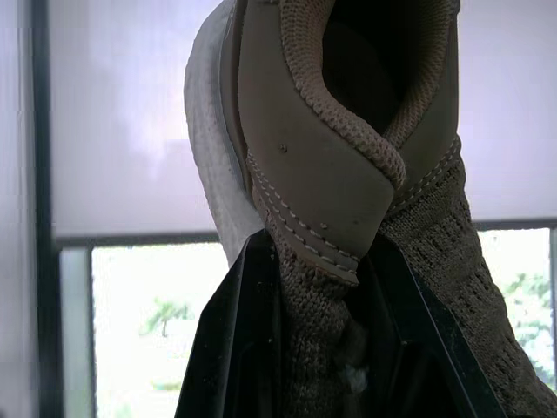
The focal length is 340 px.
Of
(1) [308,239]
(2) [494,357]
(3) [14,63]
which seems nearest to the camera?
(1) [308,239]

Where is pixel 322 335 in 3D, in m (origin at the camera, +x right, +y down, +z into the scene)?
(0.008, 0.025, 0.068)

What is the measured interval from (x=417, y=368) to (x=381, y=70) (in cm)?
7.7

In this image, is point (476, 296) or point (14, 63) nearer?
point (476, 296)

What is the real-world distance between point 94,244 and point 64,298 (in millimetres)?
153

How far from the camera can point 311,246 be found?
0.067m

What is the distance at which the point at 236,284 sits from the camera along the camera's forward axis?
6.5cm

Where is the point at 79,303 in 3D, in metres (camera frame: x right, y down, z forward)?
(-0.472, 0.222, 0.790)

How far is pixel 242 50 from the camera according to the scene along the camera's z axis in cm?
7.4

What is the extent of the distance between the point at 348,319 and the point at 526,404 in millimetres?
62

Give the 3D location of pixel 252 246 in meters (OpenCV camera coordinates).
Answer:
(-0.006, 0.008, 0.073)

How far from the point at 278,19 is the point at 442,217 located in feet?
0.211

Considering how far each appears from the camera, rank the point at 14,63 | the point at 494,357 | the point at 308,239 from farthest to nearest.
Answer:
1. the point at 14,63
2. the point at 494,357
3. the point at 308,239

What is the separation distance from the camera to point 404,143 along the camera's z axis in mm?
75

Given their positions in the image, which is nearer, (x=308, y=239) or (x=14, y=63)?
(x=308, y=239)

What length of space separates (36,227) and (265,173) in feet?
2.688

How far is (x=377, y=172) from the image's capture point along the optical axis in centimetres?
6.3

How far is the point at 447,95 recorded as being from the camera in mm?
80

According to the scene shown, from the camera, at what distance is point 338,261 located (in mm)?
67

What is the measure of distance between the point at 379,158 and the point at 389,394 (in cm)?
4.4

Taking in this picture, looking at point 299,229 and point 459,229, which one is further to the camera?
point 459,229

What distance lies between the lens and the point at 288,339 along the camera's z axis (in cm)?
6.8

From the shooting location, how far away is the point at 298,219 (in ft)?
0.222
